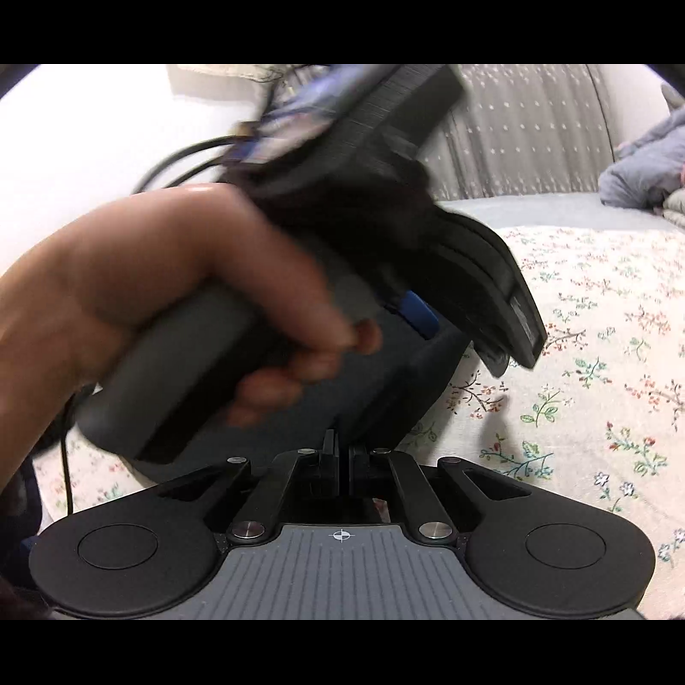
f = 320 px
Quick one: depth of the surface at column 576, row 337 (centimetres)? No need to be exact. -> 22
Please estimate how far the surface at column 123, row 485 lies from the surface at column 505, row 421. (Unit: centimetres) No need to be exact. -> 30
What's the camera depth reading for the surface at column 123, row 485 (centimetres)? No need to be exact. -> 20
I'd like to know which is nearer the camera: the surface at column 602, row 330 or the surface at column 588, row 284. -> surface at column 602, row 330
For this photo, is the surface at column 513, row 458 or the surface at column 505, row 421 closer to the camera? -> surface at column 513, row 458
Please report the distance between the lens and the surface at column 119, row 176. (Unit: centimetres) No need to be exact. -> 102
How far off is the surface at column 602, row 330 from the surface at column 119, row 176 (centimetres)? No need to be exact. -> 173
